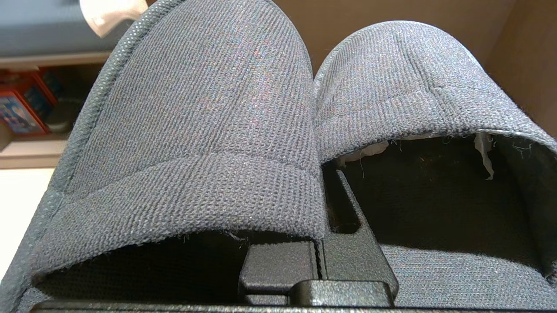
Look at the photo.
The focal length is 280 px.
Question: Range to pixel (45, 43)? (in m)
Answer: 0.732 meters

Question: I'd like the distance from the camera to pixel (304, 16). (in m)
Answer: 1.144 meters

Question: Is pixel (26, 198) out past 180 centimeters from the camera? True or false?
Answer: false

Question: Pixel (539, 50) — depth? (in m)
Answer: 0.981 meters

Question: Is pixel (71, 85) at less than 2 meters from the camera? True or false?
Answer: true

